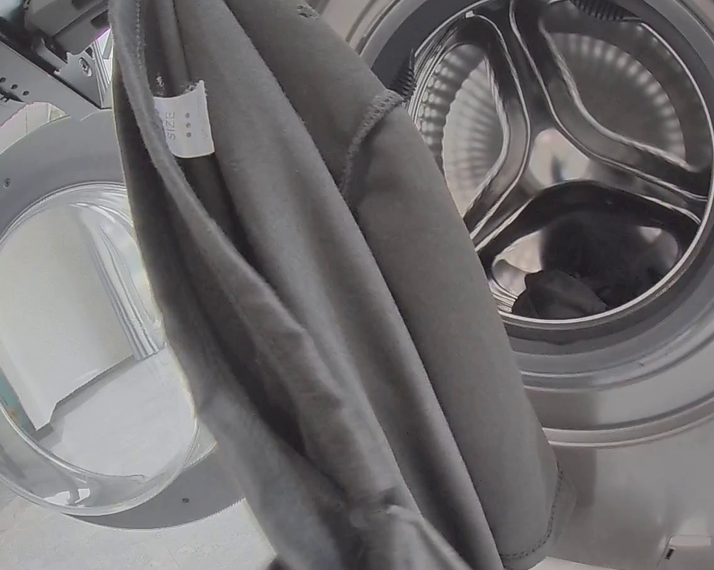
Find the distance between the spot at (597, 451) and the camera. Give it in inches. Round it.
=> Estimated at 9 inches.
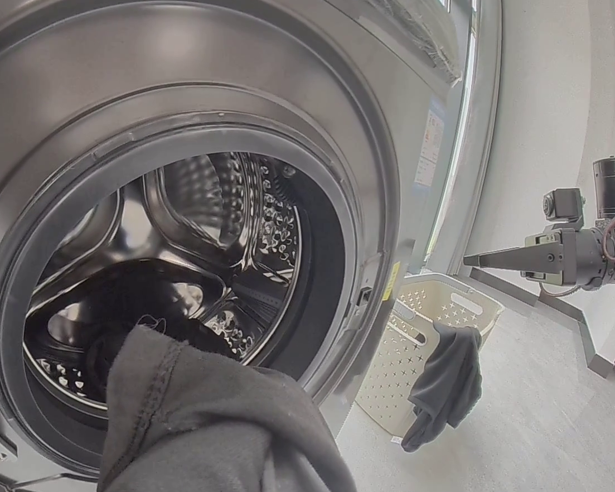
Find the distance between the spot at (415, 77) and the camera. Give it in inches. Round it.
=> Estimated at 10 inches.
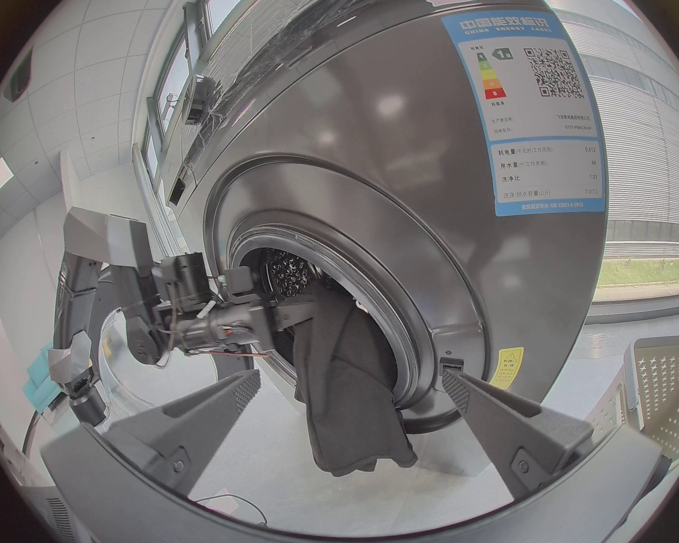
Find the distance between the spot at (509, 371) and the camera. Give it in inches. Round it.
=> Estimated at 4 inches.
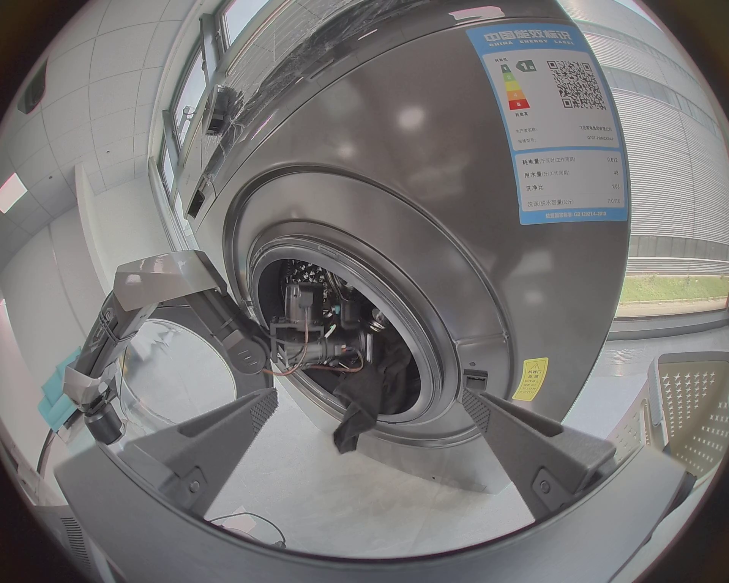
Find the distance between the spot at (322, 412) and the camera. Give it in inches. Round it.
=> Estimated at 17 inches.
